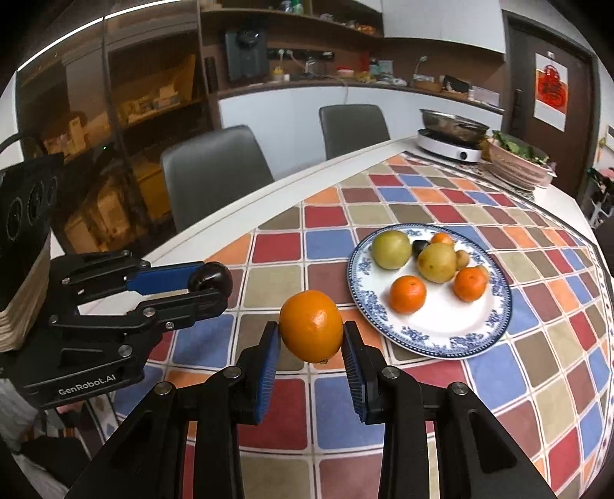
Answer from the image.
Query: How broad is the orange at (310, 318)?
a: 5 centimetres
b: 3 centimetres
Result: b
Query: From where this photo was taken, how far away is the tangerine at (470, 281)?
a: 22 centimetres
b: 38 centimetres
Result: a
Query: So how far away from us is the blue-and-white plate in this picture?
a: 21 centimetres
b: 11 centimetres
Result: a
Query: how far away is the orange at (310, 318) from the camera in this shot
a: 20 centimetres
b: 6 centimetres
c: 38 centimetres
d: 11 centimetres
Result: d
